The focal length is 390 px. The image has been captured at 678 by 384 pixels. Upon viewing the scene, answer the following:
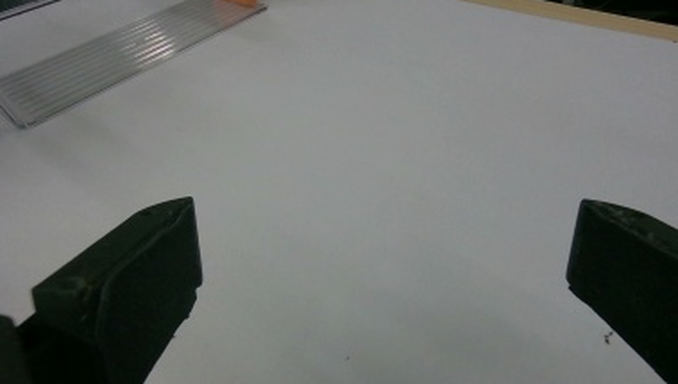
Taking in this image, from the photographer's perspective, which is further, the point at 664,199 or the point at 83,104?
the point at 83,104

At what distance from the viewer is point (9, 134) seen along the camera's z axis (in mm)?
285

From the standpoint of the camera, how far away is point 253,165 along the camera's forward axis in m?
0.248

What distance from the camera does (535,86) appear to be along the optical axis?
0.938 feet

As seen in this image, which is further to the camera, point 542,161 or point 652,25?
point 652,25

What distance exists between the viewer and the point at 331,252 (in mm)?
200

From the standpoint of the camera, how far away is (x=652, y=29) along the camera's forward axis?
1.217ft

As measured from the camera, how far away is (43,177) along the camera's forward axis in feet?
0.827

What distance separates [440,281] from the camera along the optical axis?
0.186m

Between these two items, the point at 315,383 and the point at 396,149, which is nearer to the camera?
the point at 315,383

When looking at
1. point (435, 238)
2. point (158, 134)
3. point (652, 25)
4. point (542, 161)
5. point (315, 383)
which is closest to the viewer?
point (315, 383)

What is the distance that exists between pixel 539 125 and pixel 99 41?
39.6cm

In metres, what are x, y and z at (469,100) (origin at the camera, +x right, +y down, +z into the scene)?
(0.095, -0.066, 0.279)

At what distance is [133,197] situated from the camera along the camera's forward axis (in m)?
0.236

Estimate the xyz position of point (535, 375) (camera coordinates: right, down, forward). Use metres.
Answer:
(0.079, 0.074, 0.155)

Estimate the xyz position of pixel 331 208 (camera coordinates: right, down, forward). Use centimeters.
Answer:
(-0.4, 0.9, 22.0)

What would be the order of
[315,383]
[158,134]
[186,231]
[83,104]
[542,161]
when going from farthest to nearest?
1. [83,104]
2. [158,134]
3. [542,161]
4. [315,383]
5. [186,231]

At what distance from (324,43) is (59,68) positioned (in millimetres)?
234

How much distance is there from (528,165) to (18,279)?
28.7cm

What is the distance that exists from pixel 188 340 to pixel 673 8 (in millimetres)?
2092

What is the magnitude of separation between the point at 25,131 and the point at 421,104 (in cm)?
28.9

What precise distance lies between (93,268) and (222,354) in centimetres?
12.0

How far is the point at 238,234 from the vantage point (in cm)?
21.2
